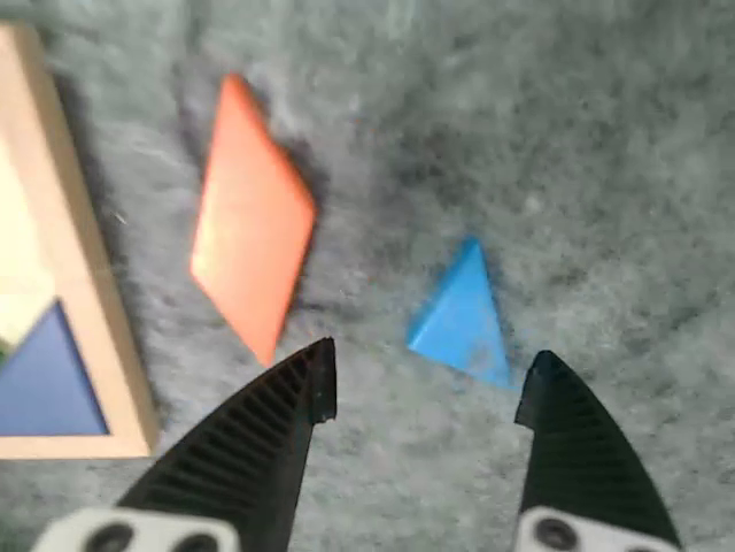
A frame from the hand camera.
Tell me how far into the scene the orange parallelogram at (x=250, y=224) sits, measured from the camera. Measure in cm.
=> About 12.0cm
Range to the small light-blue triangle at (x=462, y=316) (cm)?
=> About 13.3cm
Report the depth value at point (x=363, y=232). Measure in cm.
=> About 13.0cm
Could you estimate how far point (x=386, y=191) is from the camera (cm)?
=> About 12.4cm
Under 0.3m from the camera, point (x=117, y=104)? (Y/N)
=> Y
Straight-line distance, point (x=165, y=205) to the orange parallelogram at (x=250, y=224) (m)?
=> About 0.024m
